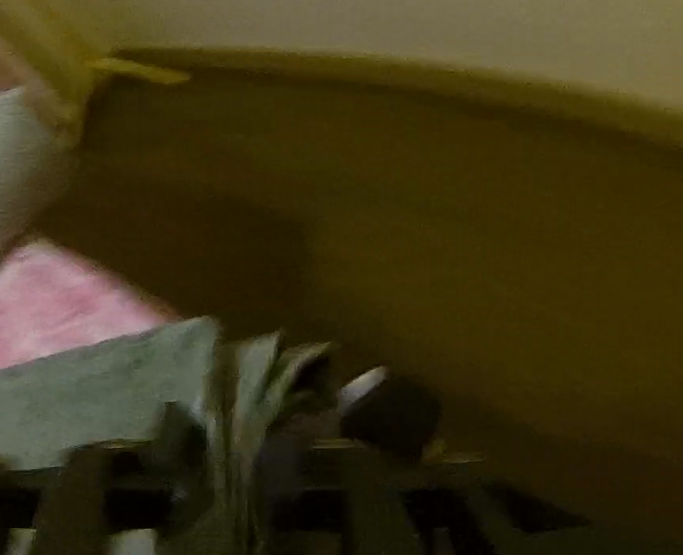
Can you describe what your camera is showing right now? It's a dim, blurry view of a brown floor meeting a pale wall, with pink and grey-green fabric on the left and dark shapes along the bottom.
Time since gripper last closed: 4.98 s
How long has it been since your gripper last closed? It has been 4.98 seconds since my gripper last closed.
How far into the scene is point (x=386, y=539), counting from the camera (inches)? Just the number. 3
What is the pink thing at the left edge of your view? It looks like a piece of pink fabric with a mottled, paler pattern.
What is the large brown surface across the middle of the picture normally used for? It looks like a floor, which is normally used for walking and standing on.
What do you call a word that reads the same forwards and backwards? A palindrome
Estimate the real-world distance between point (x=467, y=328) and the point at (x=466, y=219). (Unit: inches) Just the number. 9
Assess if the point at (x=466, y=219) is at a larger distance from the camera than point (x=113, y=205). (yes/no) No.
